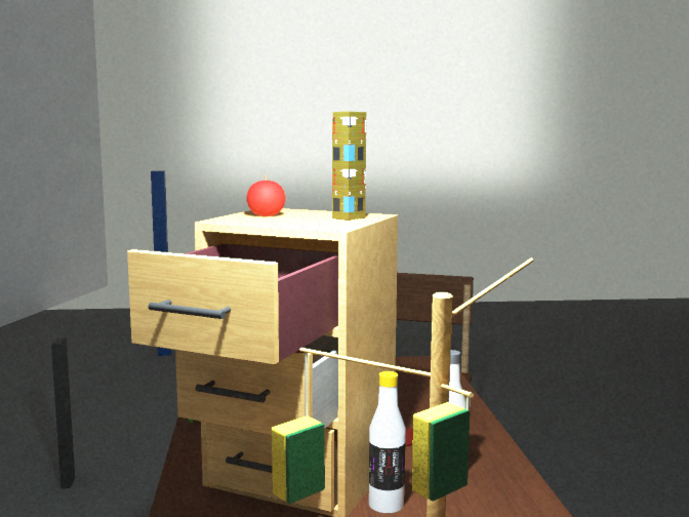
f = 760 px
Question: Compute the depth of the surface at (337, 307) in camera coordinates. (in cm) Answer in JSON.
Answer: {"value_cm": 120}

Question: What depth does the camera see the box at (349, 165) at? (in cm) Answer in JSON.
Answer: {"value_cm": 128}

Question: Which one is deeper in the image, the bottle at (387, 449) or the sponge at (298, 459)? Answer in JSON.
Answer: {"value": "bottle"}

